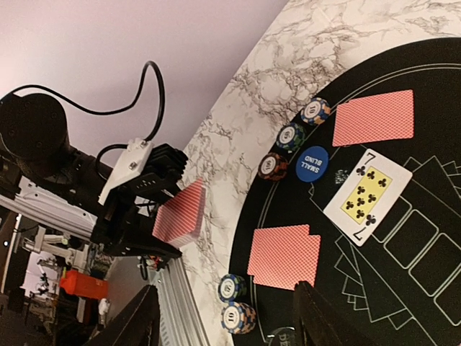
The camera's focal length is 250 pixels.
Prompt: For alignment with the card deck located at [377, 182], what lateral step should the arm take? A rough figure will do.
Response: Right: 0.15 metres

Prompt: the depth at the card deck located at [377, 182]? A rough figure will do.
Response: ~0.22 metres

